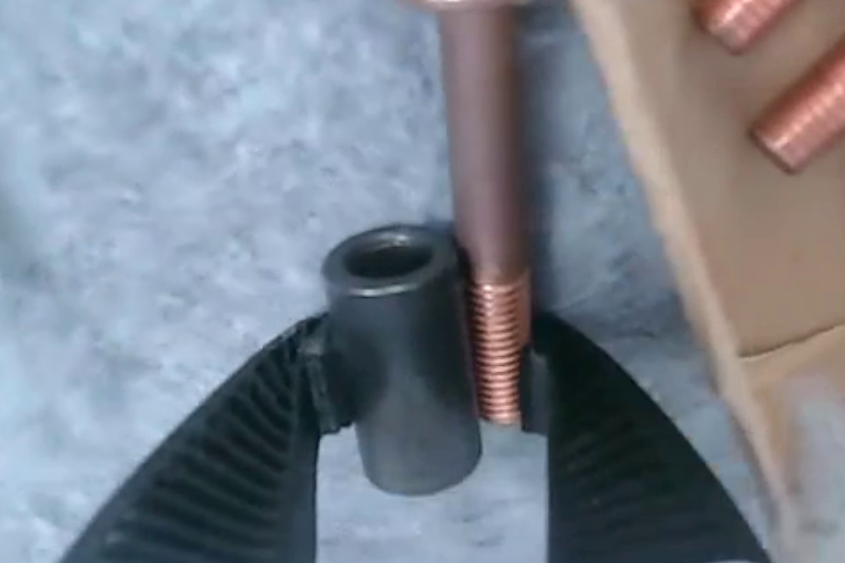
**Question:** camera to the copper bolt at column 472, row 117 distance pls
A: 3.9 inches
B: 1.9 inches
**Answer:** A

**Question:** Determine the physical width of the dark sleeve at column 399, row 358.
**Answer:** 0.8 inches

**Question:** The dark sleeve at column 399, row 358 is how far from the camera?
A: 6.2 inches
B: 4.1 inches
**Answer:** B

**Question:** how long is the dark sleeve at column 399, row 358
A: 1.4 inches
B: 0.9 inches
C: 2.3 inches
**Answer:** A

